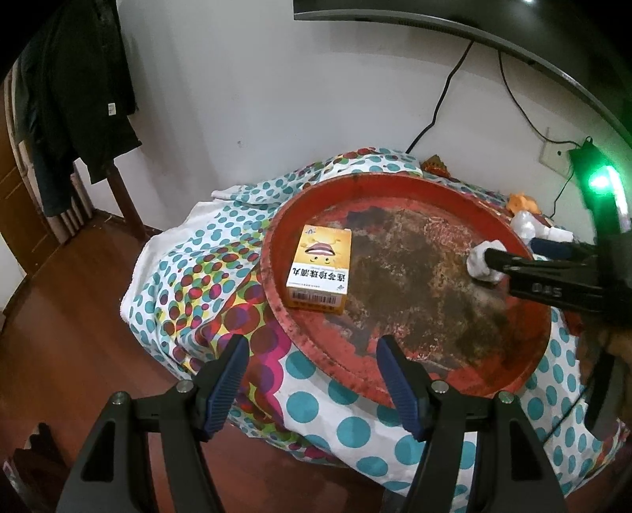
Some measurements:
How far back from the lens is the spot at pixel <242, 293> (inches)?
approx. 9.1 inches
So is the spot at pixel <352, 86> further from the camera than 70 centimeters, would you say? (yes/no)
no
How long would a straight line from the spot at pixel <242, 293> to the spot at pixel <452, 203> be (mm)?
approx. 319 millimeters
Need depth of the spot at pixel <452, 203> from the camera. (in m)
approx. 0.314 meters
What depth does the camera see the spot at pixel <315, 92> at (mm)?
approx. 423 millimeters
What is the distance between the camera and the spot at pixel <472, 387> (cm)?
approx. 15.7 centimeters
